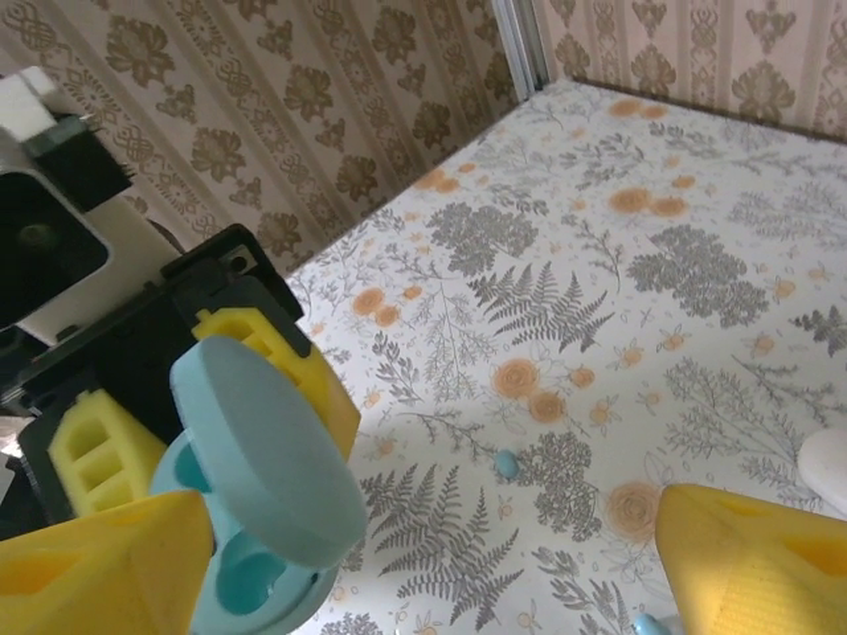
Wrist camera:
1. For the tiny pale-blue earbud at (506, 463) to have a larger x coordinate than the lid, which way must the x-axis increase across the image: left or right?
right
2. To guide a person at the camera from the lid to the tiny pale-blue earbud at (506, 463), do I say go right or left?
right
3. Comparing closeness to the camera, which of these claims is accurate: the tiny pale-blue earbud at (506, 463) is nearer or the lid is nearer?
the lid is nearer
